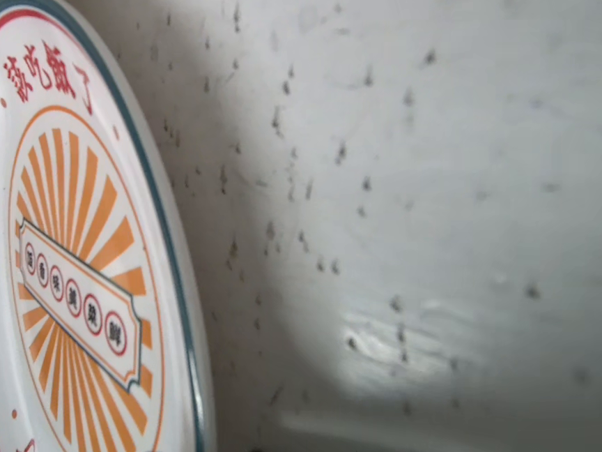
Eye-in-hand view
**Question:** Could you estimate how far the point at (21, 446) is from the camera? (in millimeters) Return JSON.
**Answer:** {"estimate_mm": 175}

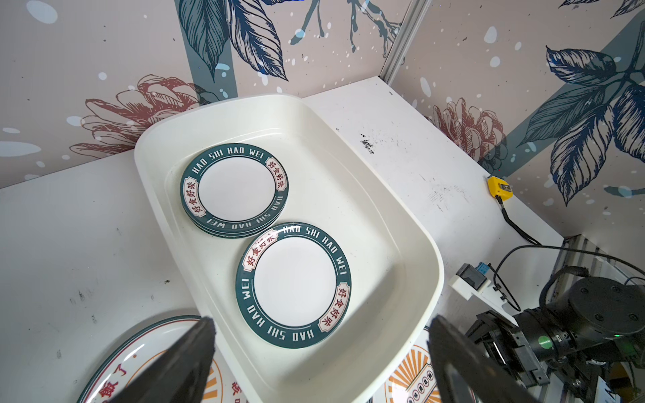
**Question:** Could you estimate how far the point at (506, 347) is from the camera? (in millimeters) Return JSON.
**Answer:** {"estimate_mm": 320}

